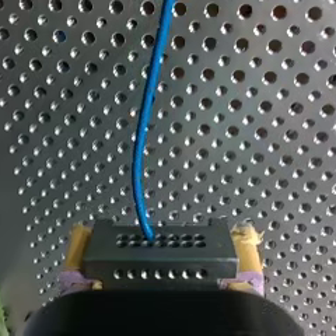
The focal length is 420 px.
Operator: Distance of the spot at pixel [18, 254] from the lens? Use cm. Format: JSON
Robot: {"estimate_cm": 39.2}
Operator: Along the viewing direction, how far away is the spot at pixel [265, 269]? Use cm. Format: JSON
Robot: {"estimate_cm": 36.1}
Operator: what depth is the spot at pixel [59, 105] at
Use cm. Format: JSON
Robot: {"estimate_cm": 30.7}
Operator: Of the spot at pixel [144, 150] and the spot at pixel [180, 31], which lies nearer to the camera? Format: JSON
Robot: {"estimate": "spot at pixel [180, 31]"}
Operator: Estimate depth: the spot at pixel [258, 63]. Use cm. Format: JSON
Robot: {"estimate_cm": 27.6}
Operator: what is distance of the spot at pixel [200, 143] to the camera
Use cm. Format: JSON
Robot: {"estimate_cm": 30.7}
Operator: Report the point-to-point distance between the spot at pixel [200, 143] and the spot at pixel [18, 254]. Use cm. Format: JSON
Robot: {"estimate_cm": 20.9}
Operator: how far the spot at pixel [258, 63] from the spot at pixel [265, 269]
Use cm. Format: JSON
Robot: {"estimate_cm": 17.8}
